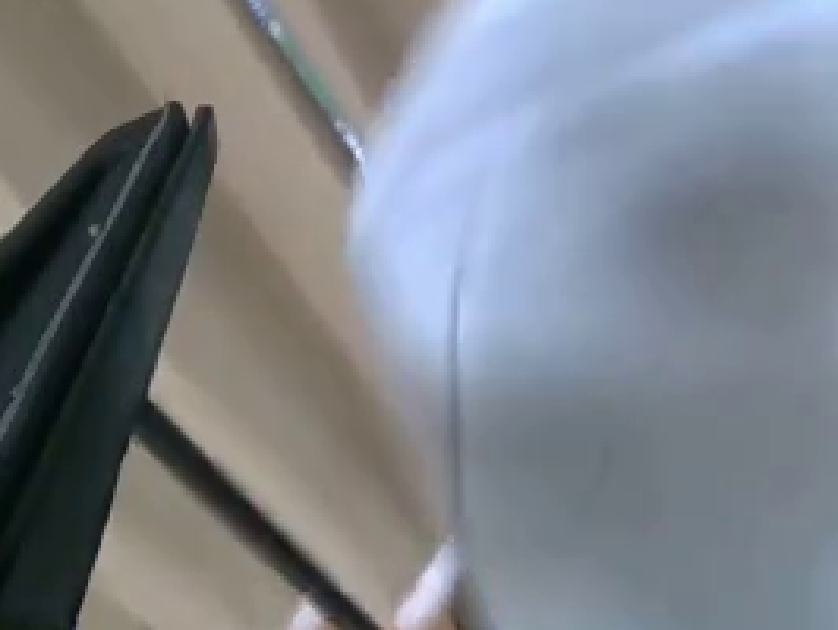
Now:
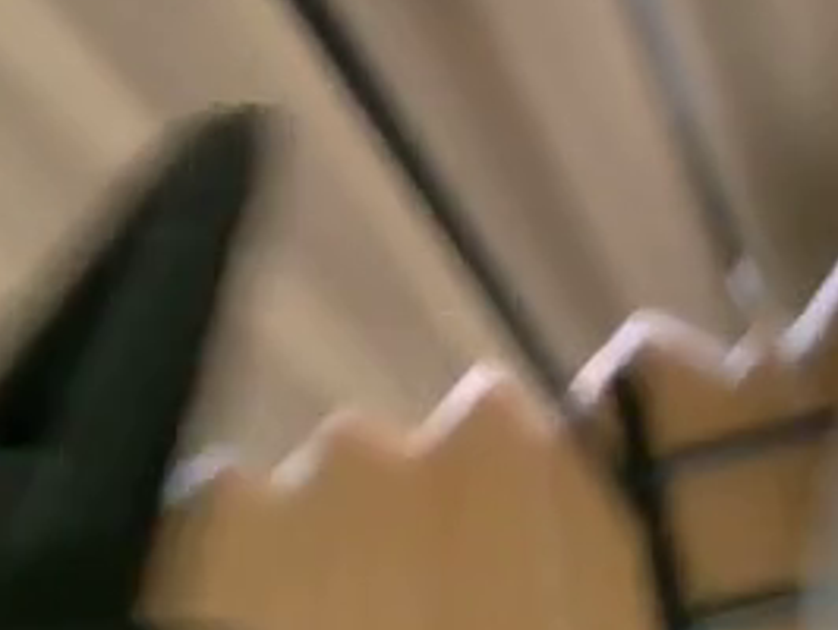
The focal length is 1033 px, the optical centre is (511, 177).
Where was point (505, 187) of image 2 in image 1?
[307, 423]
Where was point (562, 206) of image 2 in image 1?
[366, 434]
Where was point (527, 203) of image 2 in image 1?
[332, 434]
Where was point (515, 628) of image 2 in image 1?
out of view
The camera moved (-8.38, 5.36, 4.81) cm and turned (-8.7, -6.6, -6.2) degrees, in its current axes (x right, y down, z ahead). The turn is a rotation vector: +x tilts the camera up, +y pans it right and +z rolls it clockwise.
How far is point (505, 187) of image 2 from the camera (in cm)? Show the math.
In image 1: (307, 423)
Lens distortion: small
Without the rotation = (307, 423) rotated by (8.7, 6.6, 6.2) degrees = (416, 243)
Parallax in x = 416 − 505 = -89 px
Pixels from centre = 416 − 511 = -95 px
Depth = (focal length × move right − pixels from centre × move ahead) ÷ parallax = (1033 × (-8.38) − (-95) × 4.81) ÷ (-89) = (-8656.54 − (-456.95)) ÷ (-89) = -8199.59 ÷ (-89) = 92.1 cm
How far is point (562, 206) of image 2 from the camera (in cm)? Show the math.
In image 1: (366, 434)
Lens distortion: small
Without the rotation = (366, 434) rotated by (8.7, 6.6, 6.2) degrees = (470, 261)
Parallax in x = 470 − 562 = -92 px
Pixels from centre = 470 − 511 = -41 px
Depth = (focal length × move right − pixels from centre × move ahead) ÷ parallax = (1033 × (-8.38) − (-41) × 4.81) ÷ (-92) = (-8656.54 − (-197.21)) ÷ (-92) = -8459.33 ÷ (-92) = 91.9 cm
